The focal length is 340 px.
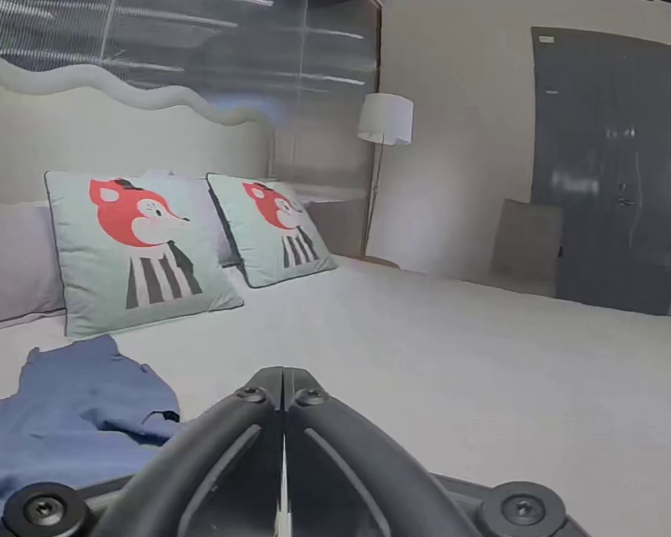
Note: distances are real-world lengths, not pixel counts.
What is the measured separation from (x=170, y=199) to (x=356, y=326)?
21.58 inches

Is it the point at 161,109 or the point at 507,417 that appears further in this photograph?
the point at 161,109

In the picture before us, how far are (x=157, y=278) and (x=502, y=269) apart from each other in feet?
5.702

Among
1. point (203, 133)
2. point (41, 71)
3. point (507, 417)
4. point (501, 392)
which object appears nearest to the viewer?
point (507, 417)

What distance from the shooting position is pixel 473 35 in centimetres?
232.3

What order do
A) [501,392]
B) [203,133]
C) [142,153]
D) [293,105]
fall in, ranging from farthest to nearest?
[293,105], [203,133], [142,153], [501,392]

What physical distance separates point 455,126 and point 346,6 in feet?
4.324

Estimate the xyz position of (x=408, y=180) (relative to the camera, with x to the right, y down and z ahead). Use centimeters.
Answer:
(63.3, -73.1, 281.2)

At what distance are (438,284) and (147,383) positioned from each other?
1.011 metres

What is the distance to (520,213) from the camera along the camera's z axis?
177.5cm

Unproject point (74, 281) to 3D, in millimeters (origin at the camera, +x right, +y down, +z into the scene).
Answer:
(-497, 41, 531)

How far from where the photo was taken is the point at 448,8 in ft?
7.732

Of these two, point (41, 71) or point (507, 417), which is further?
point (41, 71)

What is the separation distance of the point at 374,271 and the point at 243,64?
115.4cm

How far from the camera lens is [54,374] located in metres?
0.383

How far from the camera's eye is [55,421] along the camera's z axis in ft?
0.980

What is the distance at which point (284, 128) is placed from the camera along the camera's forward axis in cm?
180.4

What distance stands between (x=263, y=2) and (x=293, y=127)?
75.5 cm

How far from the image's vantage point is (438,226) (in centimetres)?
276.4

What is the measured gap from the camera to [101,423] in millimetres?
327

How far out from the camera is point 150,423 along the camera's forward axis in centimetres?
33.9

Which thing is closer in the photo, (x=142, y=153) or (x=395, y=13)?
(x=142, y=153)

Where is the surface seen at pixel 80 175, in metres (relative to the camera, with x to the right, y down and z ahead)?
(-0.593, -0.202, 0.624)
